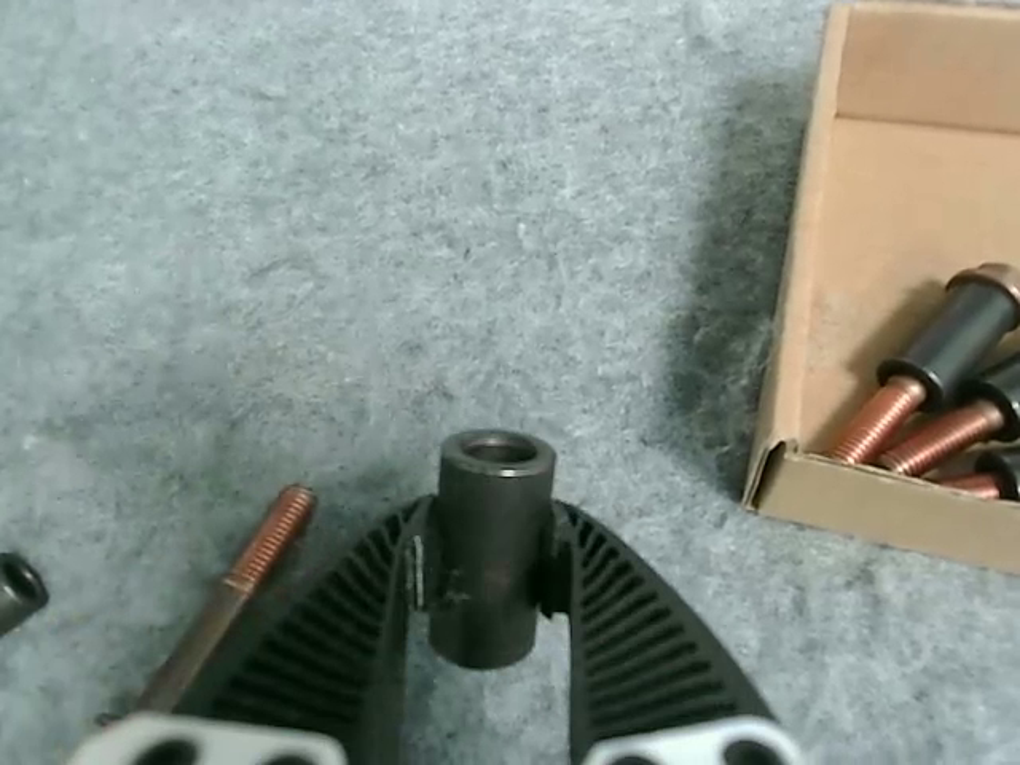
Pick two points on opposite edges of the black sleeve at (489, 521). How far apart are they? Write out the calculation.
True span ≈ 4.1 cm
Edge pixels: (474, 667), (499, 433)
Span in the image = sqrt((499 - 474)^2 + (667 - 433)^2) = 235 px
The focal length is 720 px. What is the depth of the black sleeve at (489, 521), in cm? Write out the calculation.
Distance = focal length * true span / span in the image = 720 * 4.1 / 235 = 12.6 cm
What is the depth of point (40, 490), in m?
0.194
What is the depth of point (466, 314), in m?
0.211
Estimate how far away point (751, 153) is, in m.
0.234
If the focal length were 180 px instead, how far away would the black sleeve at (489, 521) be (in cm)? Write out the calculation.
Distance = focal length * true span / span in the image = 180 * 4.1 / 235 = 3.1 cm
